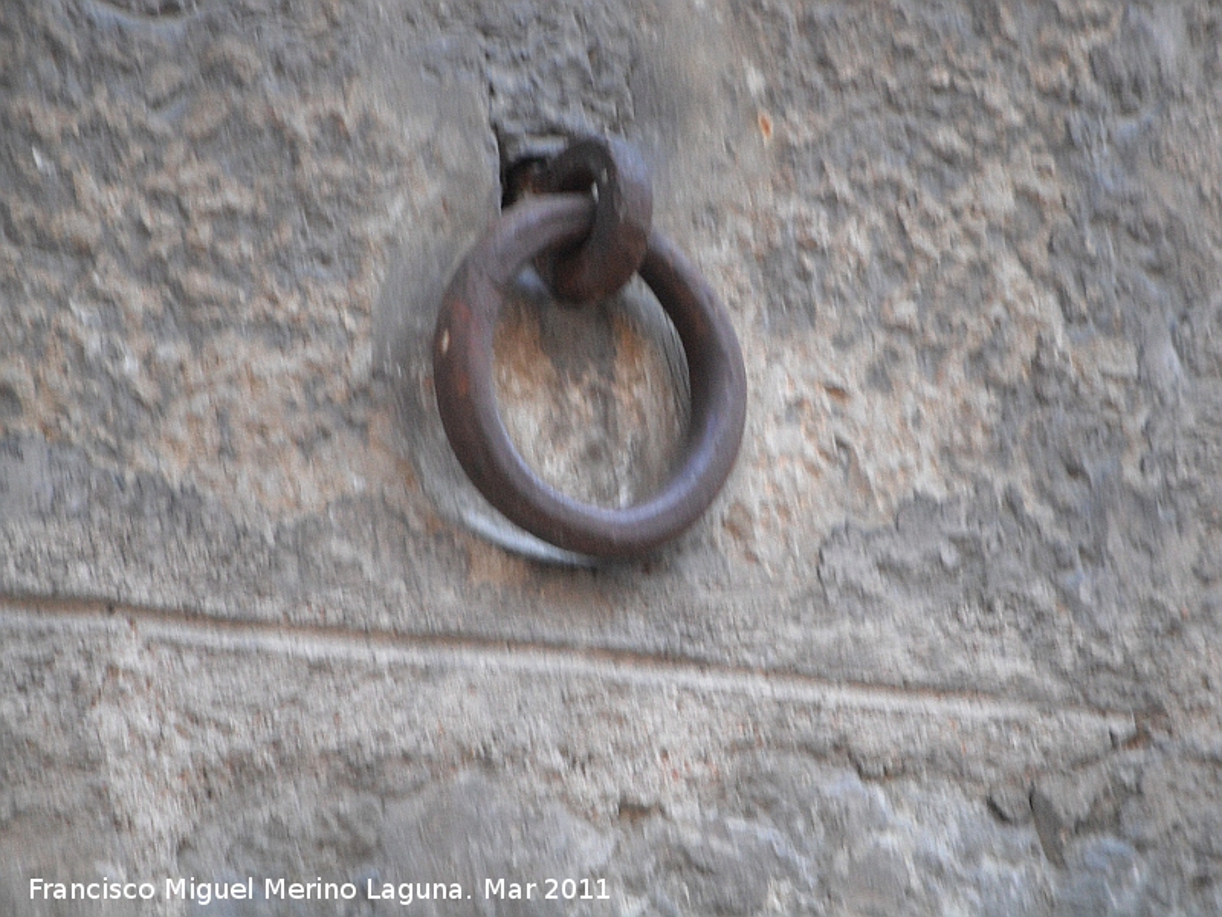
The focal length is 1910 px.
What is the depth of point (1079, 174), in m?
0.74
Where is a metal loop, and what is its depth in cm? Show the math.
Pixel: (491, 430)
Edges: (478, 243), (686, 528)
Size in the image = √((686 - 478)² + (528 - 243)²) = 353 px
Real size ≈ 11.3 cm
Distance from the camera = focal length · real size / size in the image = 1910 · 11.3 / 353 = 61.1 cm
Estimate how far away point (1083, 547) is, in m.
0.71
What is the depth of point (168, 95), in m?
0.61
